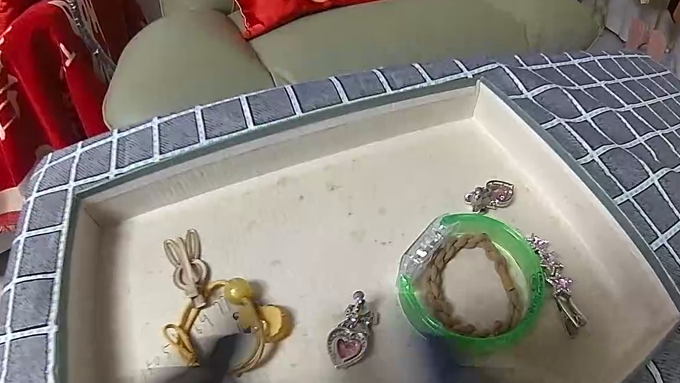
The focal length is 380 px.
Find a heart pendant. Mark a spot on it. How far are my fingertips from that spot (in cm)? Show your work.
Where the fingertips would meet: pixel (331, 306), depth ≈ 13.1 cm
Heart pendant: pixel (351, 339), depth ≈ 16.3 cm
Ahead = object depth − fingertip depth = 16.3 − 13.1 = 3.2 cm
Right of the fingertips ≈ 0.9 cm
Down from the fingertips ≈ 2.4 cm
Distance = √(ahead² + right² + down²) = √(3.2² + 0.9² + 2.4²) = 4.1 cm
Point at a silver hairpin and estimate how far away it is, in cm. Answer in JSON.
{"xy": [559, 292], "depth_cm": 16.9}
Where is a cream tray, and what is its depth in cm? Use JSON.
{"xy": [562, 181], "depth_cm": 20.3}
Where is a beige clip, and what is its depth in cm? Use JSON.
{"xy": [184, 264], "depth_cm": 19.8}
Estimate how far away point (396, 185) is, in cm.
23.0
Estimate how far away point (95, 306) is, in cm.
17.8
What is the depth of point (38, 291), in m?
0.189
